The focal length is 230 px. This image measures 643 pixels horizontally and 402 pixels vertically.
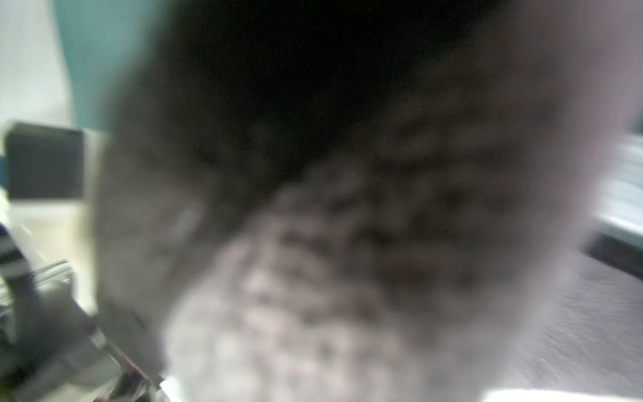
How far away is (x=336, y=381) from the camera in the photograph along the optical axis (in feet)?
0.195

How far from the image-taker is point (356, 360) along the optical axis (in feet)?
0.195
